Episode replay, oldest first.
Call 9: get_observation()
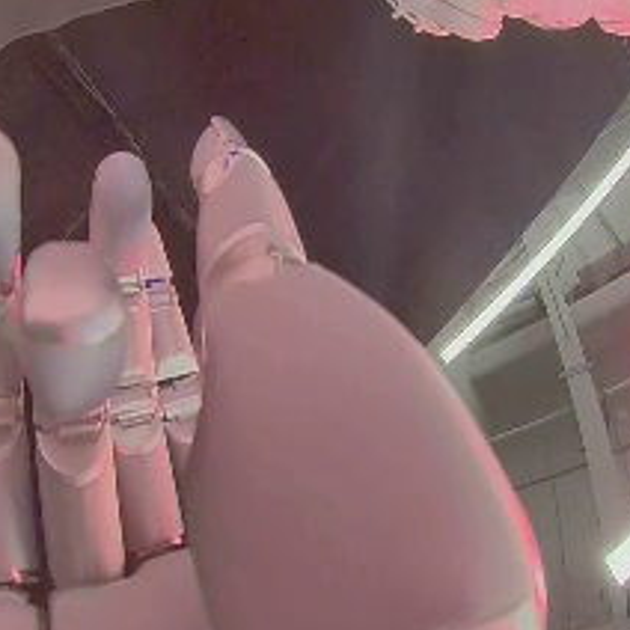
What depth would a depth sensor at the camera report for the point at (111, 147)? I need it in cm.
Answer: about 79.0 centimeters
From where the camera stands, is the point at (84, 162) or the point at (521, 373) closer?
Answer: the point at (84, 162)
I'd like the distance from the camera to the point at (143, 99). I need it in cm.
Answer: about 76.5 centimeters
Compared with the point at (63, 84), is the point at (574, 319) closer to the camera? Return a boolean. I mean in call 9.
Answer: false
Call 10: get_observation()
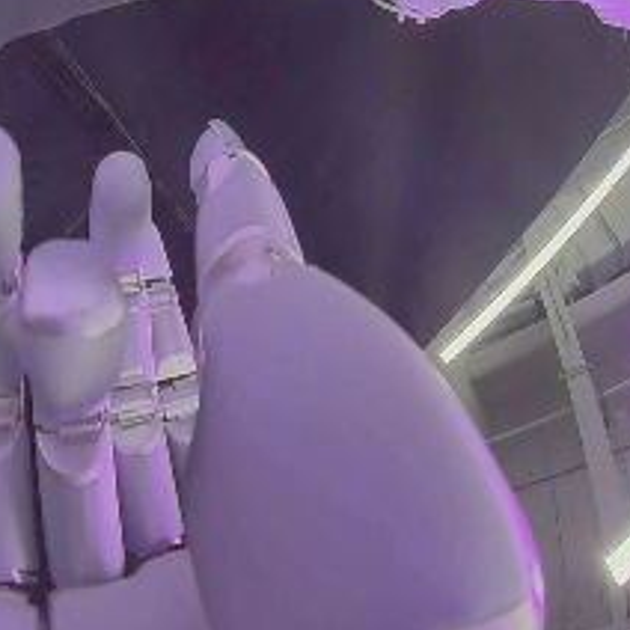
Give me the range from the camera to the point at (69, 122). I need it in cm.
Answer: about 71.1 centimeters
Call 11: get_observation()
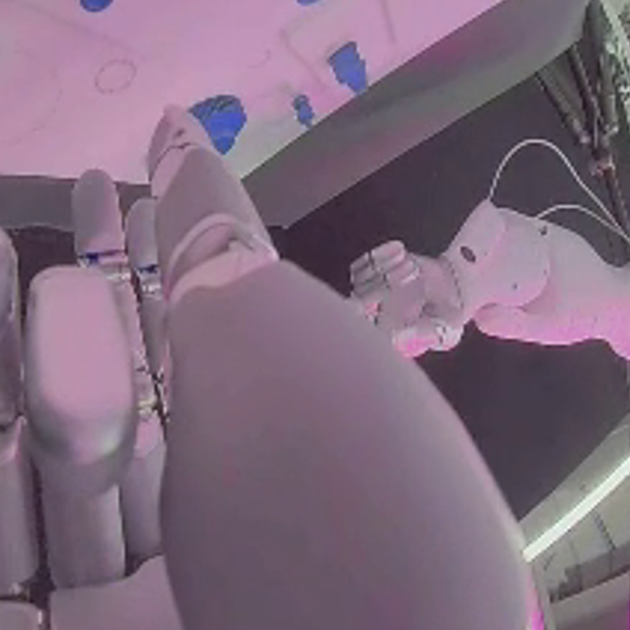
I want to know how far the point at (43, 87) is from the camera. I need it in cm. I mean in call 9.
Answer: about 65.7 centimeters
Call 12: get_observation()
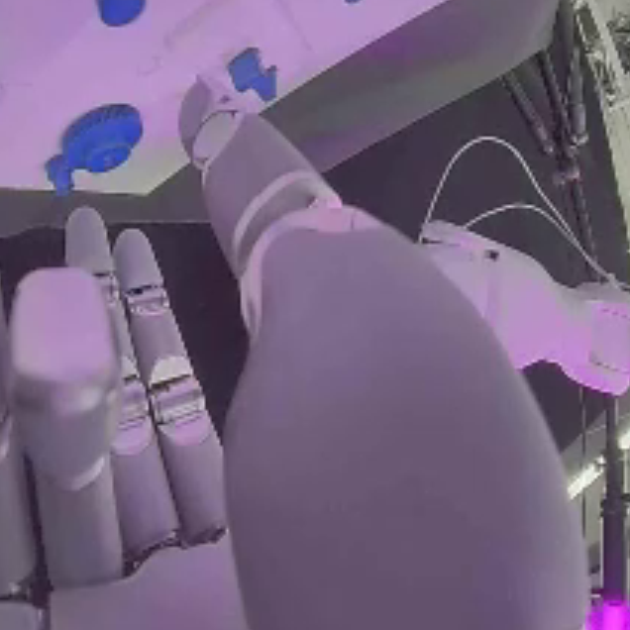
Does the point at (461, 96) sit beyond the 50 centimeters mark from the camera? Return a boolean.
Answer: true
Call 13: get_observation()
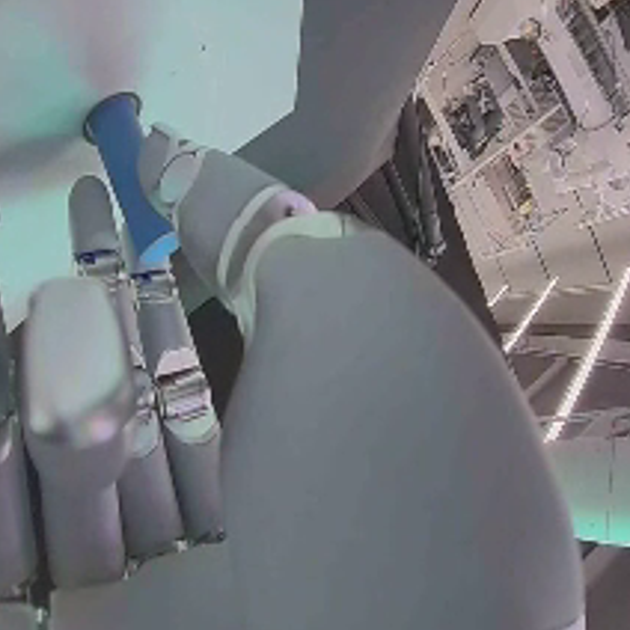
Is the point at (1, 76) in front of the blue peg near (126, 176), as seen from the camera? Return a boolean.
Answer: true
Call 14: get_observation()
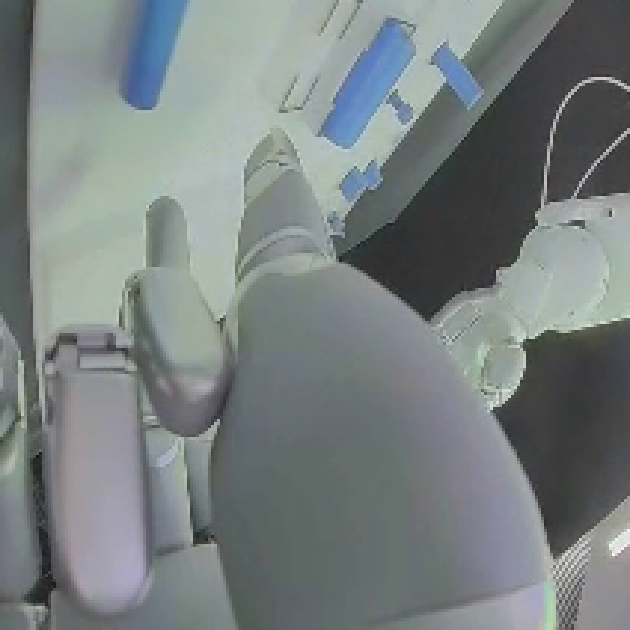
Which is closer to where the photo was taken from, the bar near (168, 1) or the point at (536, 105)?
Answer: the bar near (168, 1)
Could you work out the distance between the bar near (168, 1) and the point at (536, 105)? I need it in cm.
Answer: about 75.5 centimeters
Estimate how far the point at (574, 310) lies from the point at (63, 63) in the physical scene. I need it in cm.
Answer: about 44.8 centimeters
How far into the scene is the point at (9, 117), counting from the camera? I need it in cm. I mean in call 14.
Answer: about 9.5 centimeters
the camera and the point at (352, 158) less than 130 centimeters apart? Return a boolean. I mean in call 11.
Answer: true
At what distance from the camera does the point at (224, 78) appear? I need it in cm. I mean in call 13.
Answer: about 15.1 centimeters
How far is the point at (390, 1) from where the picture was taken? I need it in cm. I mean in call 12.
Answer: about 27.3 centimeters
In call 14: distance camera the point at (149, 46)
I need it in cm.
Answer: about 9.7 centimeters
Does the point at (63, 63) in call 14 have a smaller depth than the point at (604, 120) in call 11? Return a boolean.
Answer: true
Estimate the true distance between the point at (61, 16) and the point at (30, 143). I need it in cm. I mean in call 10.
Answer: about 47.4 centimeters
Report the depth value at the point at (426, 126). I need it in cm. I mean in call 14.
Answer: about 46.6 centimeters
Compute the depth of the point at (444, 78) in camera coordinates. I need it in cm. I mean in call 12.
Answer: about 53.5 centimeters
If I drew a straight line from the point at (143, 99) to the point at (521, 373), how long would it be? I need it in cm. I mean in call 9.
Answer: about 293.8 centimeters
